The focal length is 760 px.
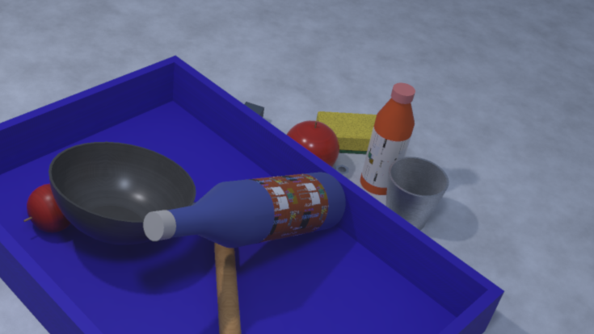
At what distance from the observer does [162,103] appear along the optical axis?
3.889 ft

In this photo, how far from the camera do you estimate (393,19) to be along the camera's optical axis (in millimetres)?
1508

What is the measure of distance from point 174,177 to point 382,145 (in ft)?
0.937

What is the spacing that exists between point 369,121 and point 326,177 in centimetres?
22.0

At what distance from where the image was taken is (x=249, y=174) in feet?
3.581

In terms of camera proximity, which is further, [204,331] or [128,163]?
[128,163]

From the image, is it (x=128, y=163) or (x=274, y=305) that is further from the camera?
(x=128, y=163)

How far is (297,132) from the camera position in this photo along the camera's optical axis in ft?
3.526

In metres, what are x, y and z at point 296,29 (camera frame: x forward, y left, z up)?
(1.427, 0.002, 0.257)

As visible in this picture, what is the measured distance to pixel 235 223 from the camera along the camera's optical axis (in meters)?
0.831

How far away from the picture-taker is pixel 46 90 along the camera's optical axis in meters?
1.180

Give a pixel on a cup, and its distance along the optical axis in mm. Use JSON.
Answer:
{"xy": [415, 182], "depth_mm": 1069}

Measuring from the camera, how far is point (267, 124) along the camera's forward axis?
106.8 cm

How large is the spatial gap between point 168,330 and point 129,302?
2.41 inches

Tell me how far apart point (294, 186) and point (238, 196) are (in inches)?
3.94

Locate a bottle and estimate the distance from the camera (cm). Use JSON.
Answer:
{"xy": [389, 139], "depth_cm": 103.7}

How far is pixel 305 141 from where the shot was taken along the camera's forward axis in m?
1.064

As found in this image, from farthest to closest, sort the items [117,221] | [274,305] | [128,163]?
[128,163] > [274,305] > [117,221]

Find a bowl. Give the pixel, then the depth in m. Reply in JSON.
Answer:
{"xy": [116, 189], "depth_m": 0.984}

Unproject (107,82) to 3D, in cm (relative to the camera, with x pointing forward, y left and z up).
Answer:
(109.1, 27.1, 12.1)
